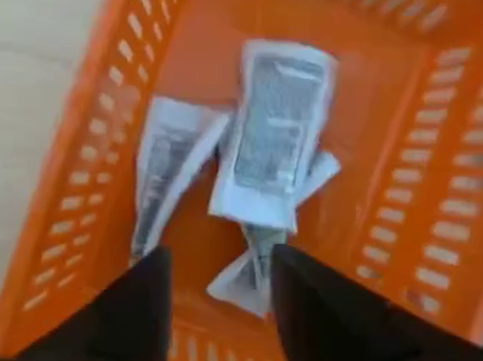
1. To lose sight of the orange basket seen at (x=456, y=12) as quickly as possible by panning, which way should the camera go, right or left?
left
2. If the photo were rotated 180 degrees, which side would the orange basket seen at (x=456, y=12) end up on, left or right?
left
